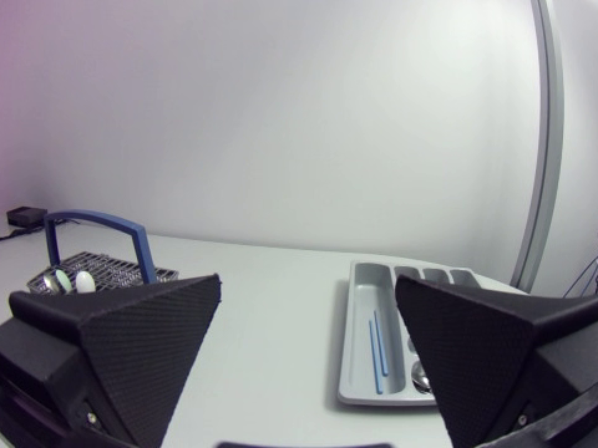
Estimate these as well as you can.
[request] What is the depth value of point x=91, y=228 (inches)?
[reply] 33.5
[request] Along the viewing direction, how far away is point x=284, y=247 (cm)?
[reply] 83.9
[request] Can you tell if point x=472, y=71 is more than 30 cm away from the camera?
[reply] yes
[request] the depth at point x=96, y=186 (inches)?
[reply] 32.7
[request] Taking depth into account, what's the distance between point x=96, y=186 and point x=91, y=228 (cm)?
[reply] 16.0
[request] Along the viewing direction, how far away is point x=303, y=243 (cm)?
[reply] 82.9
